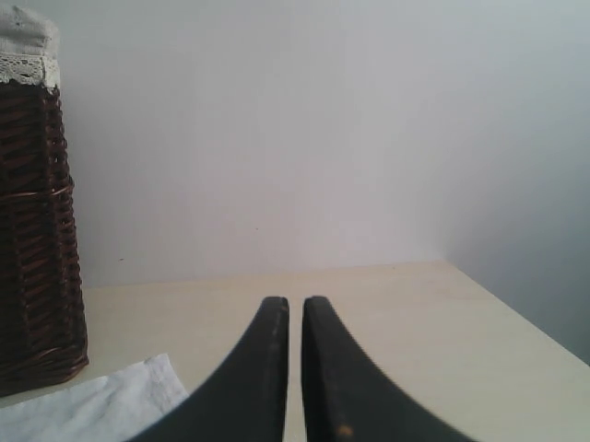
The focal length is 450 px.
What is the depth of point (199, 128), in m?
0.680
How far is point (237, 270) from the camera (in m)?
0.771
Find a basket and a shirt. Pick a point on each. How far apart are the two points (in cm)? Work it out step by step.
Basket: pixel (32, 231), depth ≈ 45.5 cm
Shirt: pixel (93, 405), depth ≈ 46.8 cm
Difference across the image ≈ 18.7 cm
Depth difference = 46.8 − 45.5 = 1.3 cm
Total distance = √(difference across the image² + depth difference²) = √(18.7² + 1.3²) = 18.7 cm
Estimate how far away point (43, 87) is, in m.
0.426
